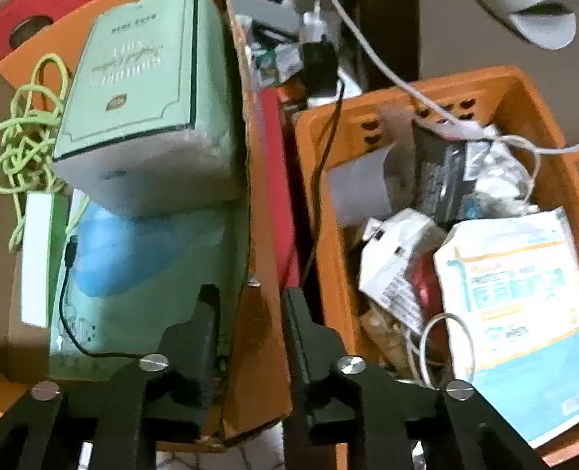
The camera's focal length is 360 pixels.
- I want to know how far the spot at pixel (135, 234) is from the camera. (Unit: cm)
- About 21.1 centimeters.
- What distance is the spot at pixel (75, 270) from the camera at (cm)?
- About 21.0 centimeters.
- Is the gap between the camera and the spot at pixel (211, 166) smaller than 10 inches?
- Yes.
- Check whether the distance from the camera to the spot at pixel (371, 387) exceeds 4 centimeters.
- Yes.
